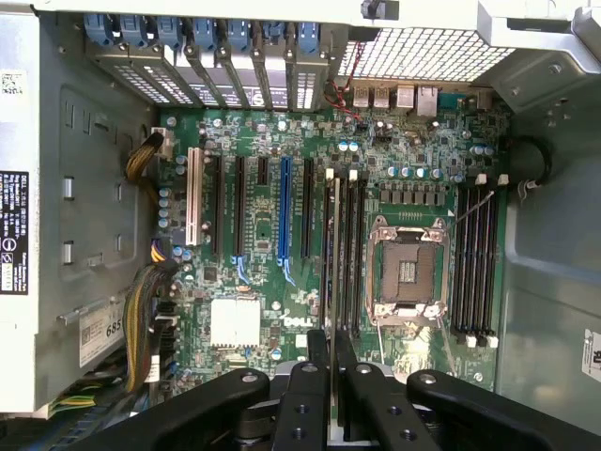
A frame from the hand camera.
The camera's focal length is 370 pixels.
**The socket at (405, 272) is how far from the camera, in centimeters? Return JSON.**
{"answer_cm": 34.4}

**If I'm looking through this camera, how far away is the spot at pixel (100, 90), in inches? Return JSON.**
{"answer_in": 9.7}

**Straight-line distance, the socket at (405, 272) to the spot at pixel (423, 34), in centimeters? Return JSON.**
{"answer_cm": 20.0}

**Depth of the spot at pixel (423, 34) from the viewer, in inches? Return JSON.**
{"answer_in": 8.8}

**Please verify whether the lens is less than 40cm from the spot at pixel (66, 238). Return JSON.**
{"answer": true}

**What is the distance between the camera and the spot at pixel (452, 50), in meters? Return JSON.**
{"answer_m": 0.243}

